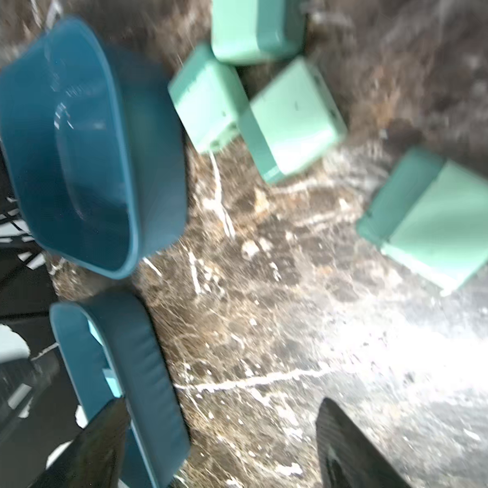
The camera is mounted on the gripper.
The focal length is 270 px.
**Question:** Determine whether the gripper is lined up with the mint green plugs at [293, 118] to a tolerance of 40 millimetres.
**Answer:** no

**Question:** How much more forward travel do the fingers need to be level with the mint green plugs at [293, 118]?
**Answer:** 88 millimetres

